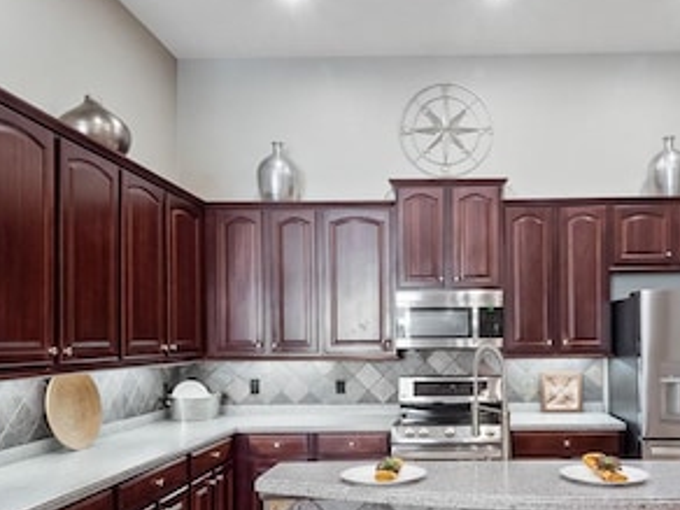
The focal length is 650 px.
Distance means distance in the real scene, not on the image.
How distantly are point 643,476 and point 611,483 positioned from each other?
15 cm

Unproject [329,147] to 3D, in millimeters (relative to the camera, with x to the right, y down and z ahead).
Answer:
(-31, -776, 5158)

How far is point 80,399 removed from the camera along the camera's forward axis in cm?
368

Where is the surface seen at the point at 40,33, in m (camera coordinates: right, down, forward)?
(-1.46, -1.08, 3.82)

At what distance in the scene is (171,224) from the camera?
14.3ft

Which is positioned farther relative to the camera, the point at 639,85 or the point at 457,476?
the point at 639,85

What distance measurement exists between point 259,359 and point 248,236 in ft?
2.88

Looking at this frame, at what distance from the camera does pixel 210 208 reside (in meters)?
4.90

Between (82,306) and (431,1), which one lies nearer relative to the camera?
(82,306)

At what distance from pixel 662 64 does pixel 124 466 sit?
175 inches

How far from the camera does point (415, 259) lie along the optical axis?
14.7ft

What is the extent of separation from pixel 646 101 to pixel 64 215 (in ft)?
12.9

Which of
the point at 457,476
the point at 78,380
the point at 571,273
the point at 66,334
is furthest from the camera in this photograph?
the point at 571,273

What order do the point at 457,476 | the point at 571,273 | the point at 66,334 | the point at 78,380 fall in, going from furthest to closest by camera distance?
the point at 571,273
the point at 78,380
the point at 66,334
the point at 457,476

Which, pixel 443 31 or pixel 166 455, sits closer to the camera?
pixel 166 455

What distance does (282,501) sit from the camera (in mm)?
2038

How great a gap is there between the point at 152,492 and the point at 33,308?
1.04 metres

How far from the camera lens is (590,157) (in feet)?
15.7

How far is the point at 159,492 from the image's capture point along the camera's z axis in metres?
3.33

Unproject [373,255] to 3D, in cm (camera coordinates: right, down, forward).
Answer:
(27, 2, 464)

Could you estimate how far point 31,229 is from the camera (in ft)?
9.64

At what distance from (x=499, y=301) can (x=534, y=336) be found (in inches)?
15.9

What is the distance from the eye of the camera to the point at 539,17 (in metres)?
4.33
